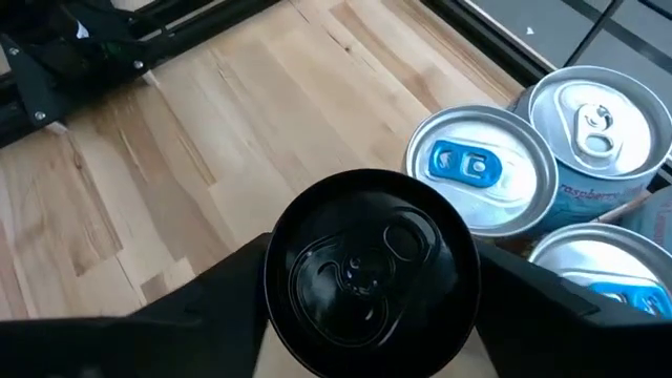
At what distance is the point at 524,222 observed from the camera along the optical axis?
0.112 m

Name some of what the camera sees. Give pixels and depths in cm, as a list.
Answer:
- blue-tabbed can [482,181]: 11.7 cm
- silver-topped can [600,116]: 13.6 cm
- black-topped can [365,267]: 8.8 cm

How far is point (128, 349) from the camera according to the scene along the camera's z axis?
0.040m

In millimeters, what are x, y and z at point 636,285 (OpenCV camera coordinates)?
(88, 29, 101)

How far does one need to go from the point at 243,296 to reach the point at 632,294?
111 millimetres

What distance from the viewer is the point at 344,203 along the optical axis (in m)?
0.094

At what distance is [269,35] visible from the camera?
1.290ft

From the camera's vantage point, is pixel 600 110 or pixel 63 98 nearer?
pixel 600 110

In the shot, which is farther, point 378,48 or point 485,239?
point 378,48

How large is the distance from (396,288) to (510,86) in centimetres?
33.1

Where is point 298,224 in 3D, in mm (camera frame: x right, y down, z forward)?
(-12, 9, 92)

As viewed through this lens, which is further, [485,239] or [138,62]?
[138,62]

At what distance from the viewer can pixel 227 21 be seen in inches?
15.68

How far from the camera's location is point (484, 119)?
0.418ft

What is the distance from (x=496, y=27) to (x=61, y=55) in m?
0.435

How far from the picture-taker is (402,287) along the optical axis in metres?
0.086

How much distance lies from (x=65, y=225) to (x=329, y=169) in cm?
25.1

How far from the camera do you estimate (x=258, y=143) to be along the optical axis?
0.336m
